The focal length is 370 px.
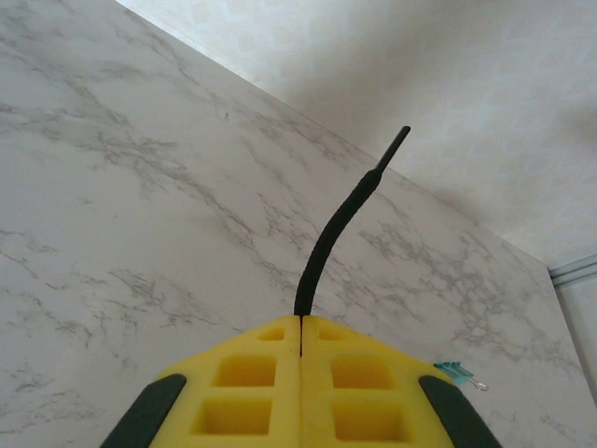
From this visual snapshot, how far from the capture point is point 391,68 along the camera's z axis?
0.482m

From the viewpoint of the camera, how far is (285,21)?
446mm

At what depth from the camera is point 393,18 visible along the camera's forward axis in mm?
430

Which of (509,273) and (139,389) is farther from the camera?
(509,273)

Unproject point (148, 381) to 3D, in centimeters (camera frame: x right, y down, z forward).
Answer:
(-11.4, 12.1, 27.7)

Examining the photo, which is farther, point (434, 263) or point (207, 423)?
point (434, 263)

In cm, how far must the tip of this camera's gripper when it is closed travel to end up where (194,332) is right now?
24.4

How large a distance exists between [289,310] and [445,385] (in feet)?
1.062

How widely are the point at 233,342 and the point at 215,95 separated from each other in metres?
0.442

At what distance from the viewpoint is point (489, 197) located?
658mm

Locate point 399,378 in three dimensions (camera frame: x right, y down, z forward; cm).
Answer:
(1.8, 2.7, 6.4)

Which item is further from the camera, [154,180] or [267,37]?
[267,37]

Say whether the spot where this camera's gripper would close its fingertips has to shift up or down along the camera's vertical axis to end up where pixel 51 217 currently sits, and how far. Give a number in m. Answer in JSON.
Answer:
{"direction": "up", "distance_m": 0.034}

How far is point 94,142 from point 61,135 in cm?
2.7

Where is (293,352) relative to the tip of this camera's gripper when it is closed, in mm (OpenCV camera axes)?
(-2, -3, -21)

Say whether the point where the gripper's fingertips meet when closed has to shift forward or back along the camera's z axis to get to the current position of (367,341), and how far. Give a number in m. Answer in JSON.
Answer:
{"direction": "back", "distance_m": 0.017}

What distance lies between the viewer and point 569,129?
525mm

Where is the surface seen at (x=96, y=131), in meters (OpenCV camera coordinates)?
(-0.194, -0.088, 0.350)

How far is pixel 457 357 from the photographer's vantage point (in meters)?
0.494

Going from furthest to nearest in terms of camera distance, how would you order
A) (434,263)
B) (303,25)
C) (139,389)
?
(434,263) > (303,25) > (139,389)

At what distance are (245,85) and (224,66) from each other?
0.124ft

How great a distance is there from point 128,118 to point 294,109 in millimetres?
250

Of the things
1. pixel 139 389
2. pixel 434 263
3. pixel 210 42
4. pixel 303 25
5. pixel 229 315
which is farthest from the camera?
pixel 434 263

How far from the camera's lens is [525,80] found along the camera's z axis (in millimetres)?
473

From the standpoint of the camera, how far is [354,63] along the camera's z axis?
0.480 metres

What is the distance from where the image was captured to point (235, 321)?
33.9cm

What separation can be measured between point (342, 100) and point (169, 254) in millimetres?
337
